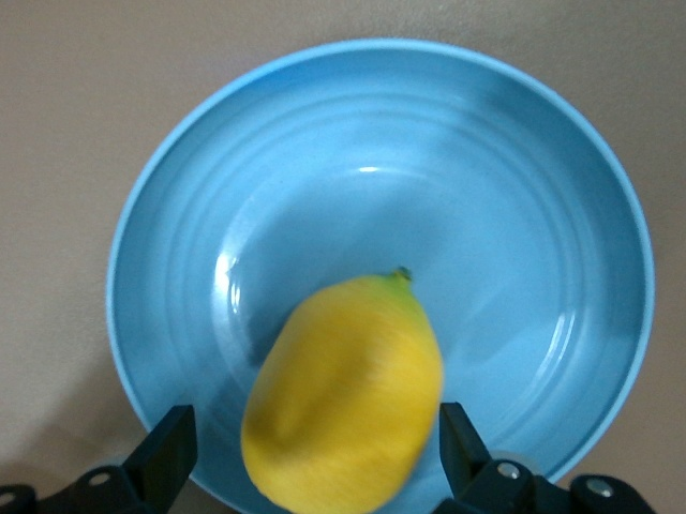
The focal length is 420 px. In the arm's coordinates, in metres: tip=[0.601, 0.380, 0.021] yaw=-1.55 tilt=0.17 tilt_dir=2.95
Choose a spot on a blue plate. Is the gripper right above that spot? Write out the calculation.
Blue plate: at (504, 246)
Spot straight below the gripper: (318, 409)
Offset right in the image ≈ 0.074 m
Offset up in the image ≈ 0.060 m
Image right, in the arm's axes = (cos(yaw), sin(yaw)) = (cos(-1.55), sin(-1.55)) = (0.021, -1.000)
Image up, in the arm's axes = (-sin(yaw), cos(yaw)) = (1.000, 0.021)
Move = offset right × image right + offset up × image up = 0.074 × (0.021, -1.000) + 0.060 × (1.000, 0.021) = (0.062, -0.073) m
Target = tip + move = (0.601, 0.380) + (0.062, -0.073) = (0.663, 0.307) m
Length of the move = √(0.062² + (-0.073)²) = 0.096 m
Lined up (within 0.02 m)? 0.096 ≥ 0.02, so no
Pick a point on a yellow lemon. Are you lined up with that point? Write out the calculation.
Yellow lemon: at (343, 397)
Spot straight below the gripper: (318, 409)
Offset right in the image ≈ 0.010 m
Offset up in the image ≈ 0.024 m
Image right, in the arm's axes = (cos(yaw), sin(yaw)) = (cos(-1.55), sin(-1.55)) = (0.021, -1.000)
Image up, in the arm's axes = (-sin(yaw), cos(yaw)) = (1.000, 0.021)
Move = offset right × image right + offset up × image up = 0.010 × (0.021, -1.000) + 0.024 × (1.000, 0.021) = (0.024, -0.009) m
Target = tip + move = (0.601, 0.380) + (0.024, -0.009) = (0.625, 0.371) m
Length of the move = √(0.024² + (-0.009)²) = 0.026 m
Lined up (within 0.02 m)? 0.026 ≥ 0.02, so no
